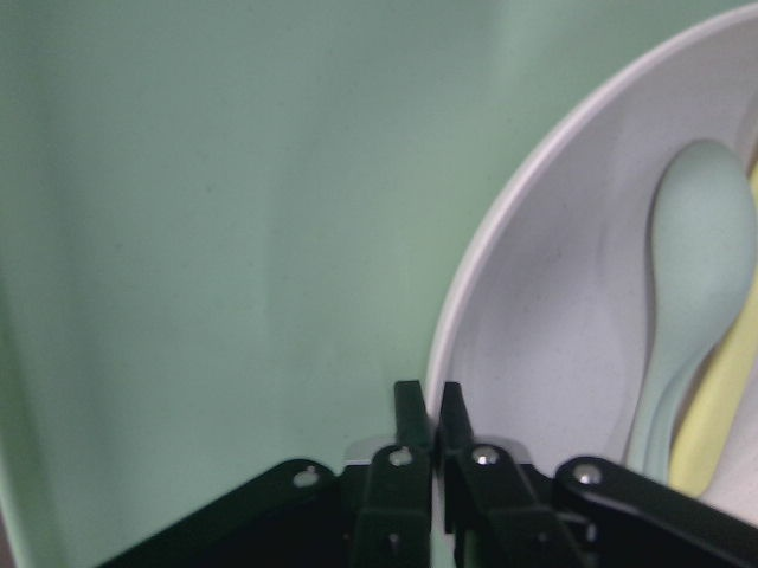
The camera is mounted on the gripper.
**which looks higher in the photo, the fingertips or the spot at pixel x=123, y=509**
the fingertips

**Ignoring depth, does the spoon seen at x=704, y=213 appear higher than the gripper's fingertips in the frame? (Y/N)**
Y

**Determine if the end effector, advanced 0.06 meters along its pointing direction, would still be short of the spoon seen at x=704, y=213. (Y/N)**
N

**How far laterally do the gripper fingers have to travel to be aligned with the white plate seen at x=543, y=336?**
right: 0.038 meters

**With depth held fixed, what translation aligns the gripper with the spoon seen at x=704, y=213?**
right: 0.088 meters; up: 0.056 meters

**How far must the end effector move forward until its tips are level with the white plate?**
around 0.025 meters

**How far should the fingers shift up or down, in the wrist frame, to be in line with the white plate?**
up: 0.016 meters

